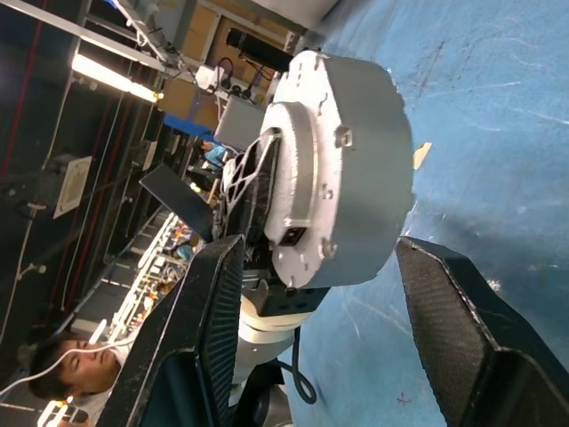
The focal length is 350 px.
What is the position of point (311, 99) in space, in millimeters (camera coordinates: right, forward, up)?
(10, 107, 36)

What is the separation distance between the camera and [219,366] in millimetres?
71

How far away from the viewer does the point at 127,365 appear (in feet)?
0.20

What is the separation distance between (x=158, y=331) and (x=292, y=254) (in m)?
0.06

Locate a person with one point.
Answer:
[54,374]

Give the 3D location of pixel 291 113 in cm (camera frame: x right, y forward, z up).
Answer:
(0.4, 10.8, 3.2)

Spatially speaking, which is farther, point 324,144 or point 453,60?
point 453,60

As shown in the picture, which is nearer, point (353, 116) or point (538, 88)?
point (353, 116)

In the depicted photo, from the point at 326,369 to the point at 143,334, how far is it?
292mm

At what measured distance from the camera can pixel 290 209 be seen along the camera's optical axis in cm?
10.4

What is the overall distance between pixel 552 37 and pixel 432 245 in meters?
0.20

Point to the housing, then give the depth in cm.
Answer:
[356, 179], 8.7 cm

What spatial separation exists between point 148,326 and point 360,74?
0.282ft

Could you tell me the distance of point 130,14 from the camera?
2.307 ft

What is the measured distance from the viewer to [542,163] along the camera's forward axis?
0.18 meters

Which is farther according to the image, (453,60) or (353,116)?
(453,60)

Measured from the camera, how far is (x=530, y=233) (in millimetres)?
173

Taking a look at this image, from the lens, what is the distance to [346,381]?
285 millimetres

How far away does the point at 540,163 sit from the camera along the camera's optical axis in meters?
0.18
